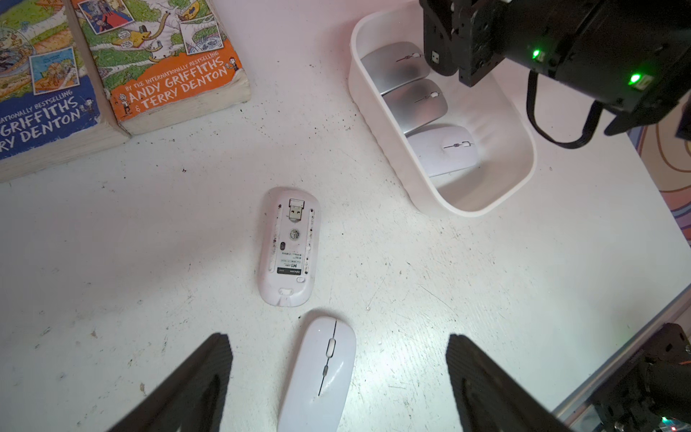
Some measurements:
### How far into the scene is the spot at pixel (197, 79), counting from the camera? A rough figure will do.
10 in.

### Please identify which of the spot at pixel (597, 417) and the spot at pixel (599, 156) is nearest the camera.
The spot at pixel (597, 417).

### I'd like to know the distance between the spot at pixel (520, 263) and the spot at pixel (306, 187). A rough figure will do.
12 in.

### What's the 3D distance the spot at pixel (597, 417) to the spot at pixel (544, 58)? A rough figure will do.
16 in.

### From the camera's viewpoint, is the spot at pixel (321, 317) closer in than the spot at pixel (544, 58)?
No.

### I need to know if the spot at pixel (306, 187) is closer than 28 in to the camera.
Yes.

